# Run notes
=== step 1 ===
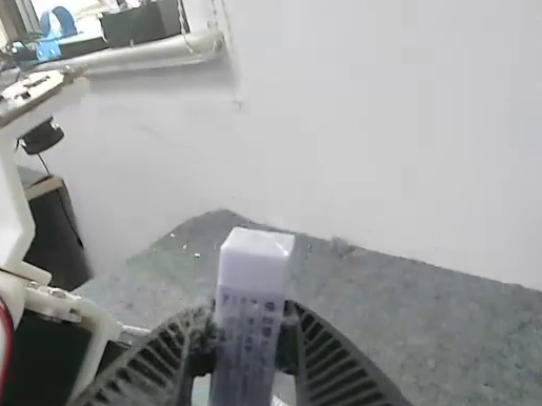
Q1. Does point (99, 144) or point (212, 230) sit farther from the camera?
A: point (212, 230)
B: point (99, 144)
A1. B

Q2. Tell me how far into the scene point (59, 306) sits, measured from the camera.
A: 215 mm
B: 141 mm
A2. B

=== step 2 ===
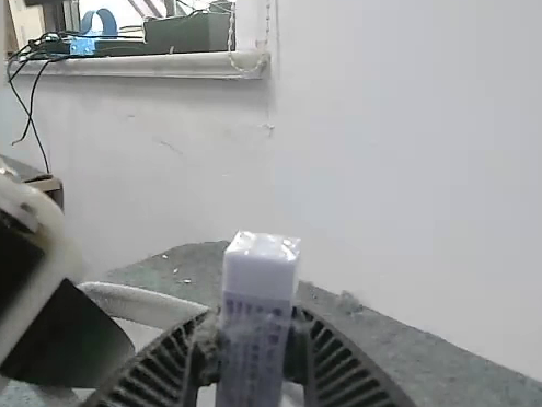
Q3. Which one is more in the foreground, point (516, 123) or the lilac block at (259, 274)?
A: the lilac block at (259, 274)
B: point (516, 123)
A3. A

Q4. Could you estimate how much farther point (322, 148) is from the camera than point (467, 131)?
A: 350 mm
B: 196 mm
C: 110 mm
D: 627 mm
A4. C

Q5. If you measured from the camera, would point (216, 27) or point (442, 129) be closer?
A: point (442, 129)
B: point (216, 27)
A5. A

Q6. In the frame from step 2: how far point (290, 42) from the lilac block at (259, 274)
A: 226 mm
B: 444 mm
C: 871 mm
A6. B

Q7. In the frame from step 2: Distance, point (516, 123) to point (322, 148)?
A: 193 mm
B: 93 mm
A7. A

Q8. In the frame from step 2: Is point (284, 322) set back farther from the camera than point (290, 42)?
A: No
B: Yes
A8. A

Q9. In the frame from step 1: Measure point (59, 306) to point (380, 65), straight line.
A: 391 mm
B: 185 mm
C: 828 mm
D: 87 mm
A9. A

